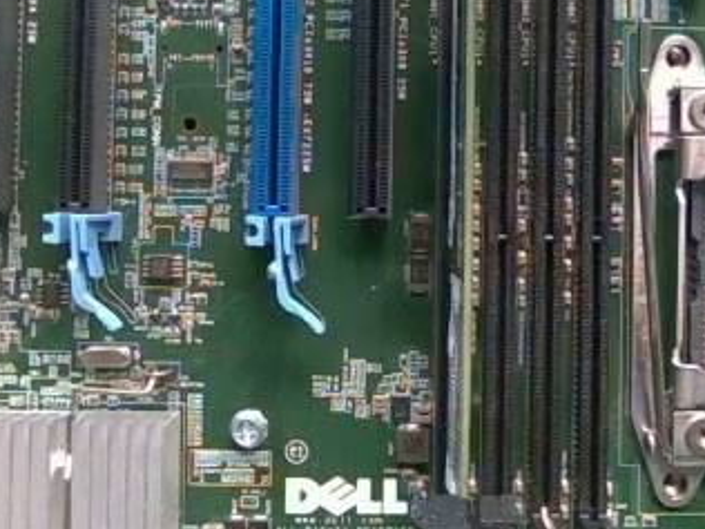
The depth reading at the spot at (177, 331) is 19.6 centimetres.
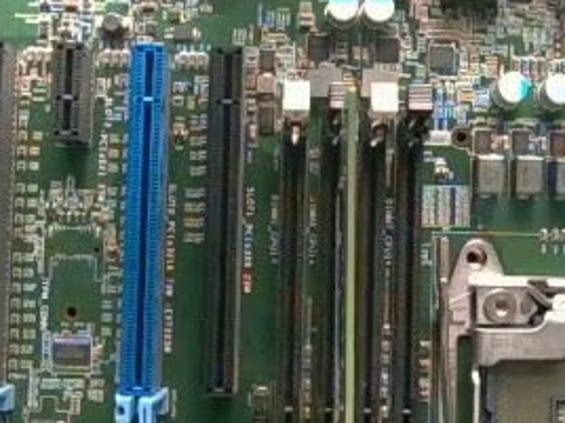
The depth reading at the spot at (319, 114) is 22.0 centimetres.
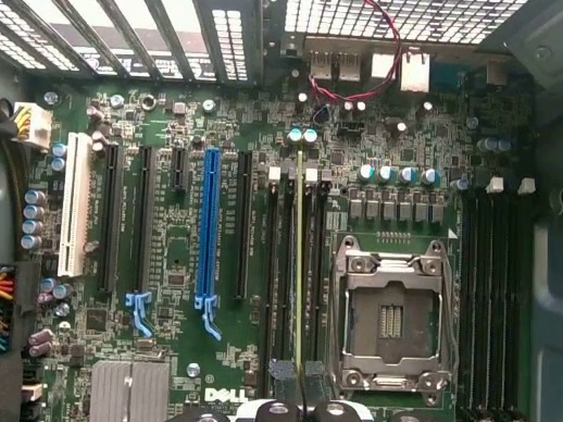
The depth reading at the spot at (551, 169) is 26.3 centimetres.
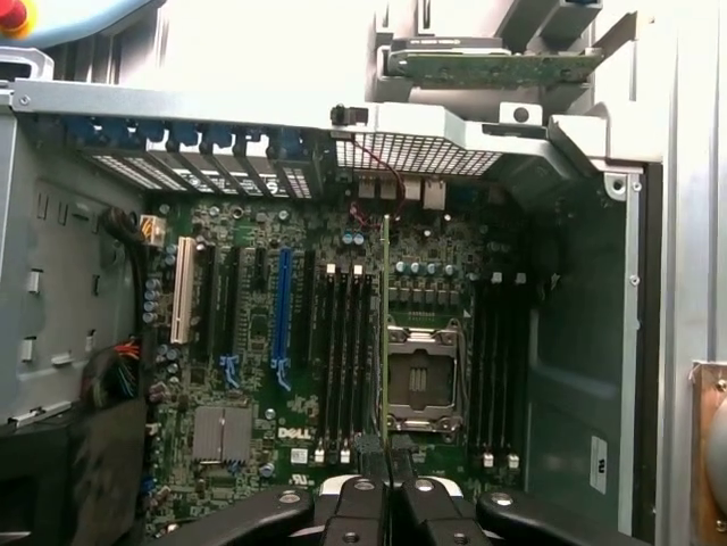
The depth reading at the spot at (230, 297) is 37.2 centimetres.
